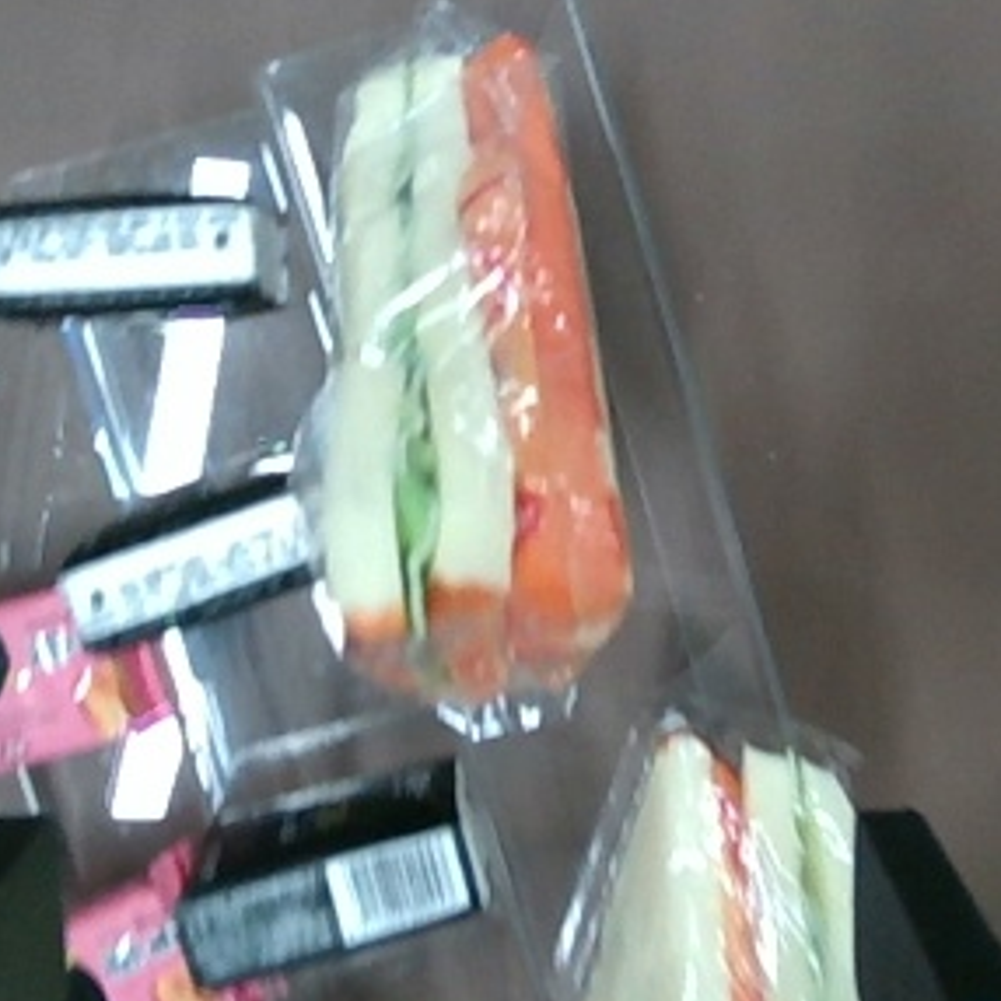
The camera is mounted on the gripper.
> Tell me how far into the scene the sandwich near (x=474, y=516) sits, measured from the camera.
21.8 cm
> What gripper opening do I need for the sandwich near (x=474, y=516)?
4.8 cm
